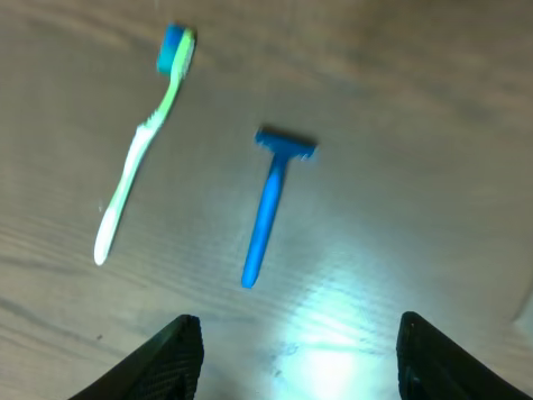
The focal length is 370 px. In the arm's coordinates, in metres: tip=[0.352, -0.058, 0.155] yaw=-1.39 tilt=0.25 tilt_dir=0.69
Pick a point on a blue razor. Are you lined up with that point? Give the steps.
Blue razor: pixel (291, 146)
Spot straight below the gripper: (317, 196)
Offset right in the picture ≈ -0.017 m
Offset up in the picture ≈ 0.034 m
Picture right, in the arm's axes = (cos(yaw), sin(yaw)) = (cos(-1.39), sin(-1.39)) = (0.180, -0.984)
Picture up, in the arm's axes = (-sin(yaw), cos(yaw)) = (0.984, 0.180)
Move = offset right × picture right + offset up × picture up = -0.017 × (0.180, -0.984) + 0.034 × (0.984, 0.180) = (0.030, 0.023) m
Goal = tip + move = (0.352, -0.058) + (0.030, 0.023) = (0.382, -0.035) m
Distance to move = √(0.030² + 0.023²) = 0.038 m
Lined up (within 0.02 m)? 0.038 ≥ 0.02, so no
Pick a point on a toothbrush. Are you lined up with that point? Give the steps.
Toothbrush: pixel (178, 41)
Spot straight below the gripper: (317, 196)
Offset right in the picture ≈ -0.091 m
Offset up in the picture ≈ 0.100 m
Picture right, in the arm's axes = (cos(yaw), sin(yaw)) = (cos(-1.39), sin(-1.39)) = (0.180, -0.984)
Picture up, in the arm's axes = (-sin(yaw), cos(yaw)) = (0.984, 0.180)
Move = offset right × picture right + offset up × picture up = -0.091 × (0.180, -0.984) + 0.100 × (0.984, 0.180) = (0.082, 0.108) m
Goal = tip + move = (0.352, -0.058) + (0.082, 0.108) = (0.434, 0.050) m
Distance to move = √(0.082² + 0.108²) = 0.136 m
Lined up (within 0.02 m)? 0.136 ≥ 0.02, so no
